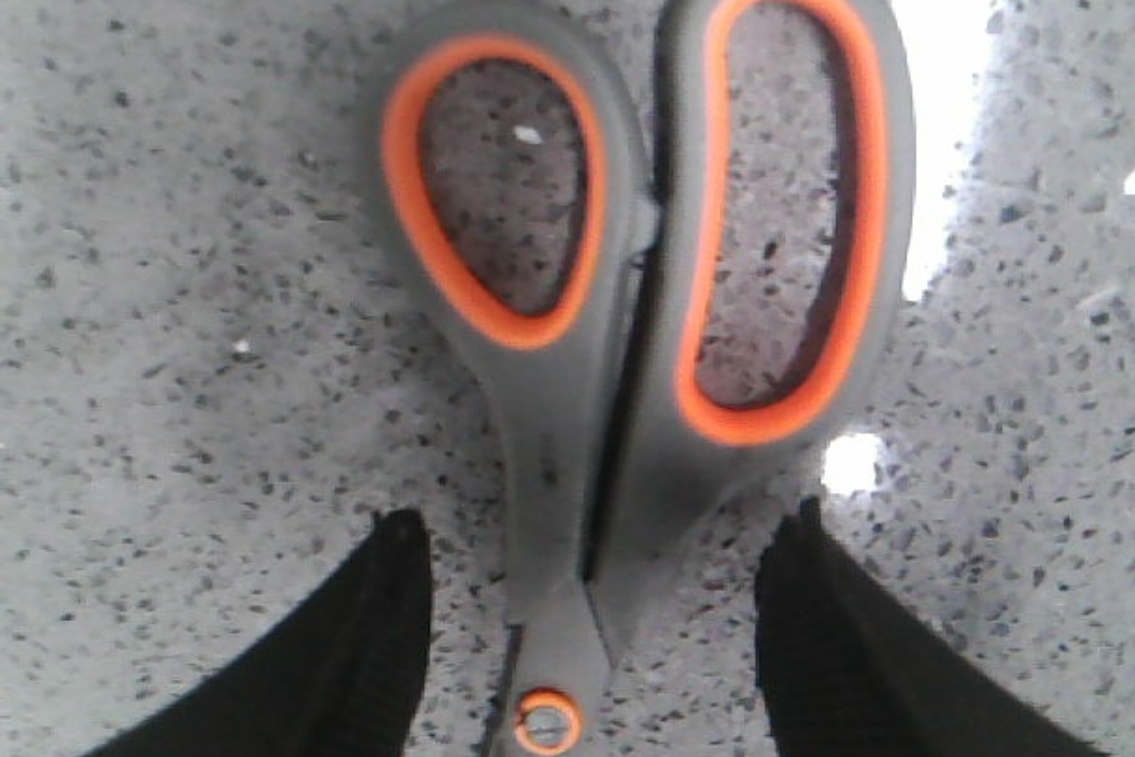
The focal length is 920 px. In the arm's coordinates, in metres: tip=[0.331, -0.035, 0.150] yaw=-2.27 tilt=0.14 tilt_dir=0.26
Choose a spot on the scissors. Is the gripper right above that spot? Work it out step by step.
Scissors: at (621, 453)
Going straight down, the gripper lands at: (611, 501)
Offset right in the image ~ 0.001 m
Offset up in the image ~ 0.006 m
Image right, in the arm's axes = (cos(yaw), sin(yaw)) = (cos(-2.27), sin(-2.27)) = (-0.644, -0.765)
Image up, in the arm's axes = (-sin(yaw), cos(yaw)) = (0.765, -0.644)
Move = offset right * image right + offset up * image up = 0.001 * (-0.644, -0.765) + 0.006 * (0.765, -0.644) = (0.004, -0.005) m
New position = tip + move = (0.331, -0.035) + (0.004, -0.005) = (0.335, -0.040) m
Length of the move = sqrt(0.004**2 + (-0.005)**2) = 0.006 m
Lined up (within 0.02 m)? 0.006 < 0.02, so yes
